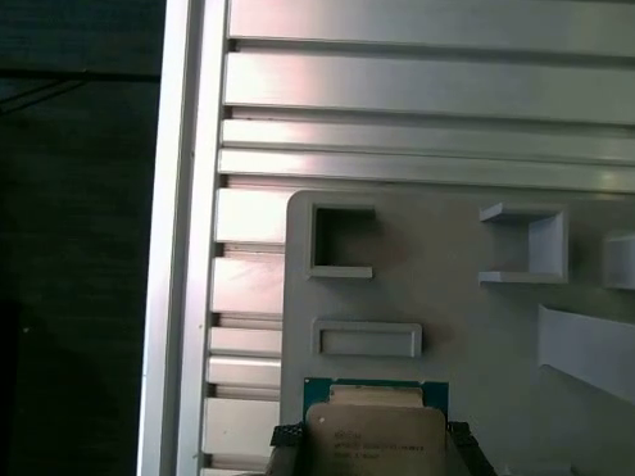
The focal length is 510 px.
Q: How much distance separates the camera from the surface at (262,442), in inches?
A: 11.2 in
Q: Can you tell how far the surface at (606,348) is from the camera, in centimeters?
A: 20.4 cm
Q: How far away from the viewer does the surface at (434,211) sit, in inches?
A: 11.1 in
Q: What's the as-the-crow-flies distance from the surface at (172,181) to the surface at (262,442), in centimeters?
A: 15.6 cm
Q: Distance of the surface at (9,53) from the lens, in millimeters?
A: 1218 mm
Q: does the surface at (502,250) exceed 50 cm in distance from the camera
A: No
